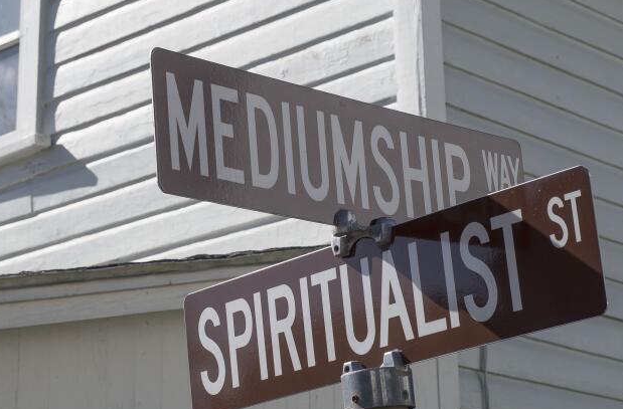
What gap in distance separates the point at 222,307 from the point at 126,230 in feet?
12.2

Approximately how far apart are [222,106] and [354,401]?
25.0 inches

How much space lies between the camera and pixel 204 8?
22.2 feet

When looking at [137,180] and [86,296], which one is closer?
[86,296]

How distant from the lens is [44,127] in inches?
288

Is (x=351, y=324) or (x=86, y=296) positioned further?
(x=86, y=296)

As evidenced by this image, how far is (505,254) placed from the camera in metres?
2.63

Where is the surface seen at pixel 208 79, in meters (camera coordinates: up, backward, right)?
(0.23, -2.87, -0.19)

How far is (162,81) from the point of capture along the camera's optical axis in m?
2.81

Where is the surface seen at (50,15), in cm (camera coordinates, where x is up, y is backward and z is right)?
(93, -753, -128)

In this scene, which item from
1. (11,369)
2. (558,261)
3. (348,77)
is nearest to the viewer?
(558,261)

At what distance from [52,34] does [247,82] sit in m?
4.77

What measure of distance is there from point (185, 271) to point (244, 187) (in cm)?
187

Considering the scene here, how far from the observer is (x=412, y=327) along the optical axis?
2719 millimetres

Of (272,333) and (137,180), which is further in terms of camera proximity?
(137,180)

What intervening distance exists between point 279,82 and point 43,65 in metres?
4.69

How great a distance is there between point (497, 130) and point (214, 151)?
3.40 metres

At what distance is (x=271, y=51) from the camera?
6.41 m

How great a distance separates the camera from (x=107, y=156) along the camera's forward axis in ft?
22.7

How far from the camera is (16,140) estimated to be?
732cm

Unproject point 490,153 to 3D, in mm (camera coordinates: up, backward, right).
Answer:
(110, -3238, 383)

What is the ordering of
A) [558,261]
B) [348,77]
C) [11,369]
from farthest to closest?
[348,77] > [11,369] > [558,261]

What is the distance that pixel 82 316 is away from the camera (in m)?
4.51
